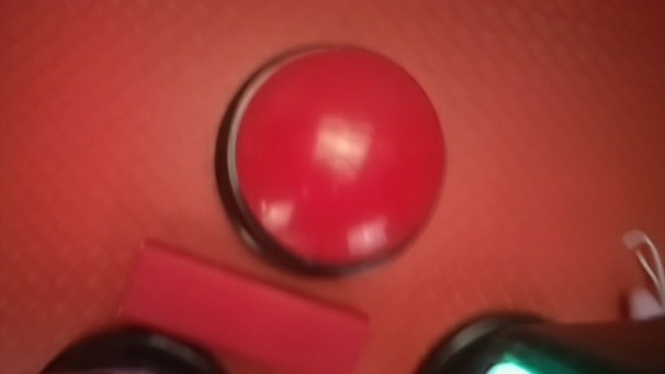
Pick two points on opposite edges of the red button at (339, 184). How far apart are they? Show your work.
Real size ≈ 7.3 cm
Opposite edges: (299, 55), (364, 265)
Size in the image = √((364 - 299)² + (265 - 55)²) = 220 px
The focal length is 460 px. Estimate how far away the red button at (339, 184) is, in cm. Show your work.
Distance from the camera = focal length × real size / size in the image = 460 × 7.3 / 220 = 15.3 cm
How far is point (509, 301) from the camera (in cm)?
20.0
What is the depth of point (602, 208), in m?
0.203
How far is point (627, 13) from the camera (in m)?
0.199
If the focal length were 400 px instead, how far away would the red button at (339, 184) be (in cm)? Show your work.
Distance from the camera = focal length × real size / size in the image = 400 × 7.3 / 220 = 13.3 cm
